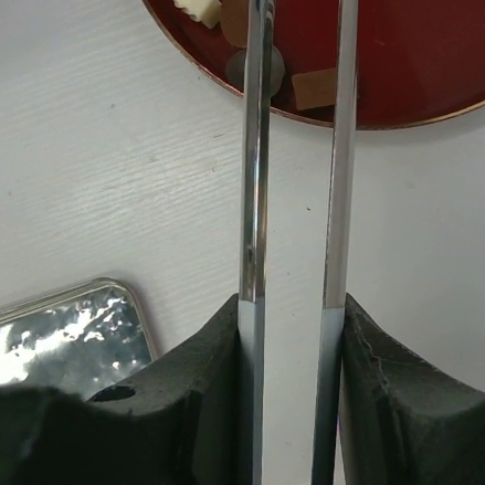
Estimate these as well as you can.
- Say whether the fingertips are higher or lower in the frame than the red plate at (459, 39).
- lower
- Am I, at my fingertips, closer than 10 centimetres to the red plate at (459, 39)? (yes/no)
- no
